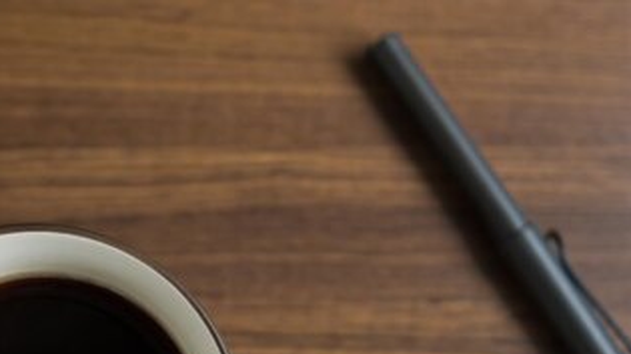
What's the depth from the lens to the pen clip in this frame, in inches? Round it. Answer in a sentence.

I'd say 16 inches.

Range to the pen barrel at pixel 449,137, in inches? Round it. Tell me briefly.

16 inches, roughly.

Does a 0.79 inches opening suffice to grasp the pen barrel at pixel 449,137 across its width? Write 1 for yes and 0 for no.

1

